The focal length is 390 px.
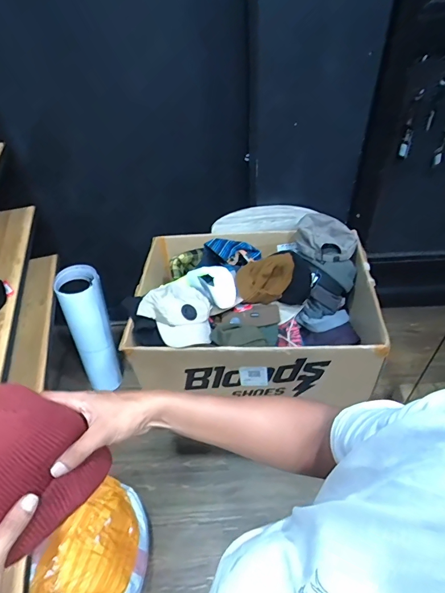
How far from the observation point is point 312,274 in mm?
1178

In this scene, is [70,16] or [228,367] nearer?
[228,367]

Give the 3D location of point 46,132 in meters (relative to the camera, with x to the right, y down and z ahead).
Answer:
(-0.650, -0.608, 1.428)

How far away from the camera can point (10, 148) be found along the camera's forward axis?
1.403 meters

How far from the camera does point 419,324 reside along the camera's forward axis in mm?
1919

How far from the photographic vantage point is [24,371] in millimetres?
1224

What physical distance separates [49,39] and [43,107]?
21.5 cm

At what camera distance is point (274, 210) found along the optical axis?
128.2 cm

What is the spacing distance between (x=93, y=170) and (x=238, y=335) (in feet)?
3.186

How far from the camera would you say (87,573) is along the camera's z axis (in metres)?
1.063

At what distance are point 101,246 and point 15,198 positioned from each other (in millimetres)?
401

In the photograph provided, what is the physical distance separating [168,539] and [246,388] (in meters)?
0.696

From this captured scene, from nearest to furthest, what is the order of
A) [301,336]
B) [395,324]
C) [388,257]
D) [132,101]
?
1. [301,336]
2. [132,101]
3. [388,257]
4. [395,324]

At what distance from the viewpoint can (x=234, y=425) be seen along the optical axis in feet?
1.619

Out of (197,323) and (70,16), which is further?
(70,16)

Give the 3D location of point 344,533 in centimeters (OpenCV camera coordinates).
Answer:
(9.8, 19.0, 31.0)

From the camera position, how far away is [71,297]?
1.403 metres

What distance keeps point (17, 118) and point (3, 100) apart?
0.217 ft

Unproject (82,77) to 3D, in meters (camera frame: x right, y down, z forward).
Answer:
(-0.496, -0.776, 1.369)

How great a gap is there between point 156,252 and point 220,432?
0.922 m

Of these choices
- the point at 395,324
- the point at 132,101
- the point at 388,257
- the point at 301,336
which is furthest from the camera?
the point at 395,324

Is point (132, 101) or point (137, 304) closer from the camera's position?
point (137, 304)

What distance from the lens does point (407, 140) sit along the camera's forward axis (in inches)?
49.32
